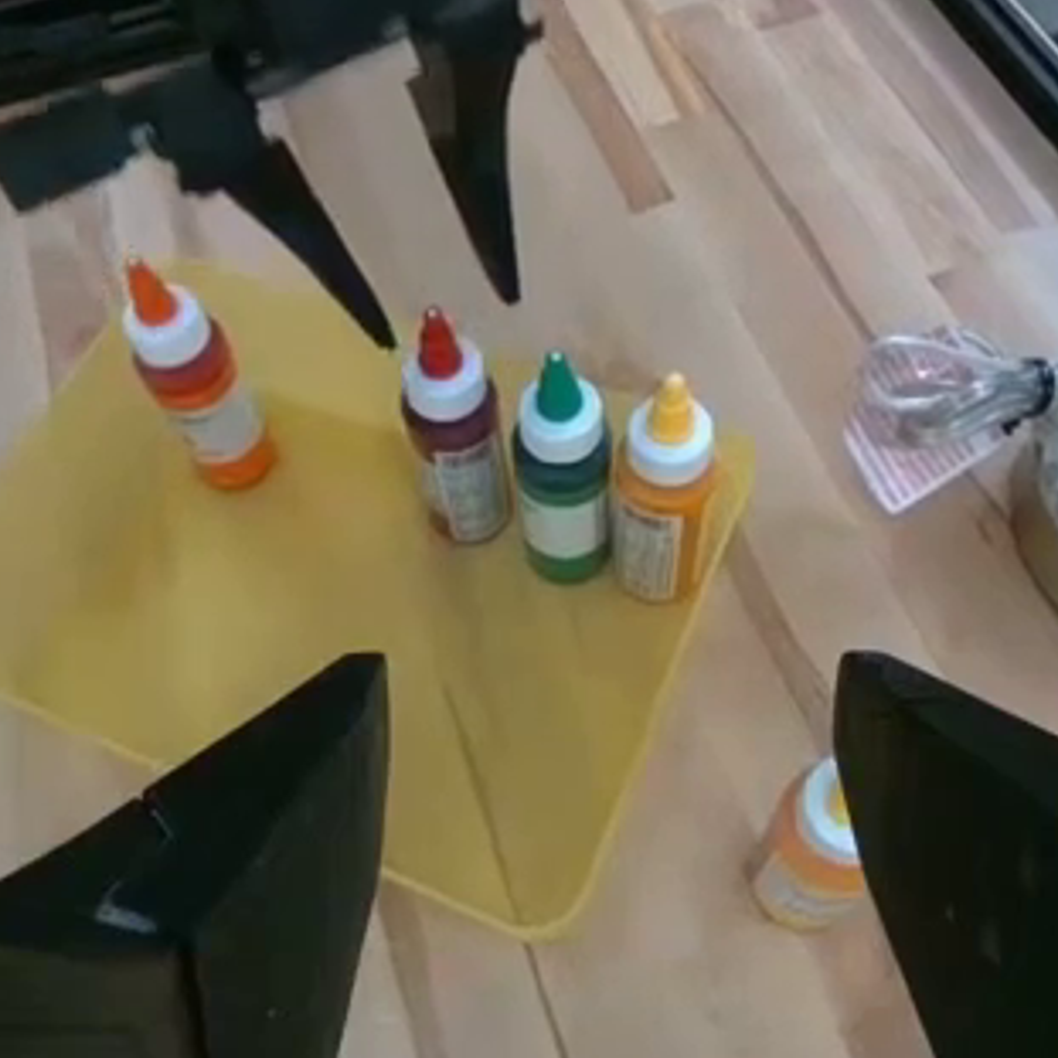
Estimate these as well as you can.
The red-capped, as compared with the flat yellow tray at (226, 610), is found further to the right in the image.
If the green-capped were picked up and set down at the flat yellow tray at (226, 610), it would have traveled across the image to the left.
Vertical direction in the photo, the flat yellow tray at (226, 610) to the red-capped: up.
